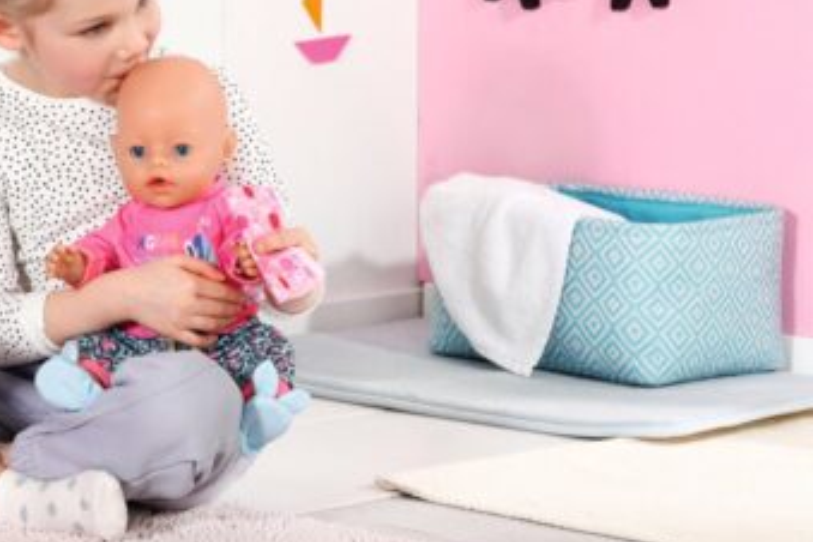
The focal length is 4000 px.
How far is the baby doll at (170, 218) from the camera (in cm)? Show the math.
Edge pixels: (150, 60), (254, 453)
Real span ≈ 37.2 cm
Span in pixels = √((254 − 150)² + (453 − 60)²) = 407 px
Depth = focal length × real span ÷ span in pixels = 4000 × 37.2 ÷ 407 = 365.6 cm
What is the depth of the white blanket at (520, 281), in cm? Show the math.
Edge pixels: (570, 196), (480, 357)
Real span ≈ 23.1 cm
Span in pixels = √((570 − 480)² + (357 − 196)²) = 184 px
Depth = focal length × real span ÷ span in pixels = 4000 × 23.1 ÷ 184 = 502.2 cm
